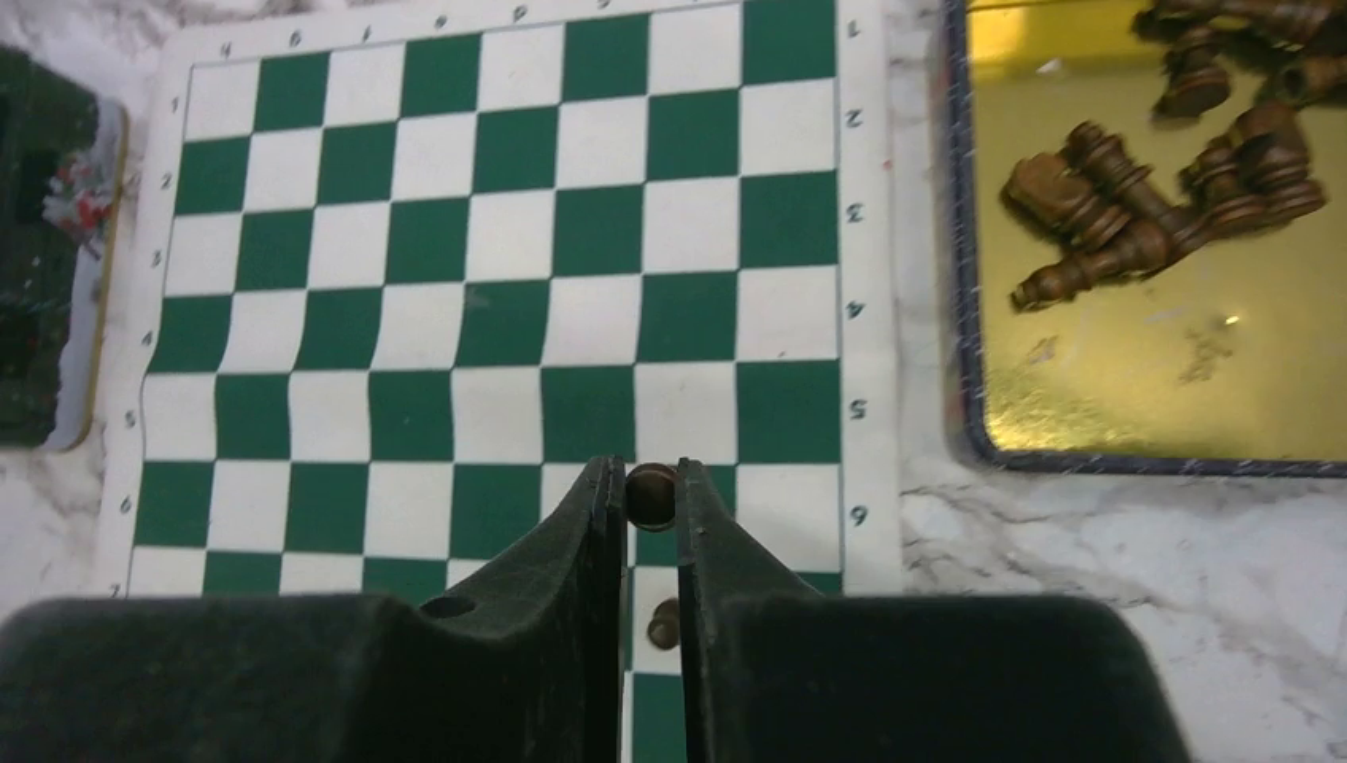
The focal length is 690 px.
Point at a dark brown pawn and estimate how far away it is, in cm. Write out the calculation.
Location: (1053, 194)
Opposite edges: (1016, 163), (1110, 237)
Size in the image = √((1110 - 1016)² + (237 - 163)²) = 120 px
True size ≈ 3.8 cm
Depth = focal length × true size / size in the image = 690 × 3.8 / 120 = 21.9 cm
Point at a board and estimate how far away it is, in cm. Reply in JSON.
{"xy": [512, 231], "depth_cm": 27.9}
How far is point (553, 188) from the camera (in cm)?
27.8
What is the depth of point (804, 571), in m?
0.24
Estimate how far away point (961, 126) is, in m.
0.20
